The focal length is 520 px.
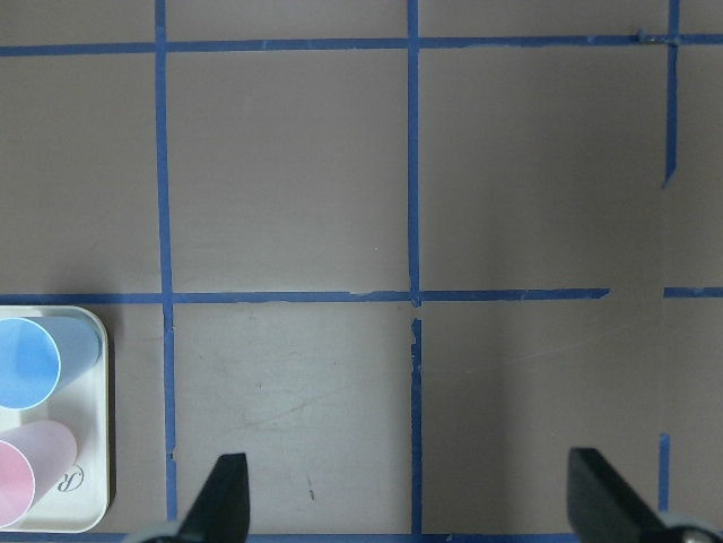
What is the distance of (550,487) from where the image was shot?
51.2cm

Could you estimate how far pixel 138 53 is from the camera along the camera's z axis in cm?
49.9

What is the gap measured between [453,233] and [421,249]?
1.33 inches

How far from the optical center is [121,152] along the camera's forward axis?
50.3cm

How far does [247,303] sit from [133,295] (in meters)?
0.11

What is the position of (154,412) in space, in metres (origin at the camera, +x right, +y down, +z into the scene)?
(-0.207, 0.136, 0.515)

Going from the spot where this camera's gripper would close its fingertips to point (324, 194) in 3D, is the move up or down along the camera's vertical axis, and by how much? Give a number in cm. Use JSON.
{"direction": "up", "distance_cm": 13.4}

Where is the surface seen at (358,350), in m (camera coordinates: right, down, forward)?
(-0.006, 0.074, 0.509)

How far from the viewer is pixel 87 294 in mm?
510

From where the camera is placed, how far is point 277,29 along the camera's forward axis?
496mm

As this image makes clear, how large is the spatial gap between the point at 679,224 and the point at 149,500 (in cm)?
58.1

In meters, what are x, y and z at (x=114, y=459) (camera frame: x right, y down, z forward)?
(-0.247, 0.184, 0.518)

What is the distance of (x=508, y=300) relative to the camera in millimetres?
505

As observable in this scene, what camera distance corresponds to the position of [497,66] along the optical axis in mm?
494

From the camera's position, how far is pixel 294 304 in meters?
0.51

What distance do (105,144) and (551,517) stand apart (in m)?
0.56

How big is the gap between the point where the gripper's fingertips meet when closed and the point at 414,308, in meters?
0.35

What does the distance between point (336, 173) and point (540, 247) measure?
20.8cm

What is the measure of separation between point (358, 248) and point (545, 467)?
0.922 feet

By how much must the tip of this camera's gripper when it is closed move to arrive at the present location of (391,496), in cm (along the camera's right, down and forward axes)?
(1.4, 16.1, 35.5)

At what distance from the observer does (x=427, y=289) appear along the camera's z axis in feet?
1.66

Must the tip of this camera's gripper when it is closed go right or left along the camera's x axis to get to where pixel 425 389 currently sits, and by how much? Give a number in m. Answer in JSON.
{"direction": "right", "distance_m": 0.047}
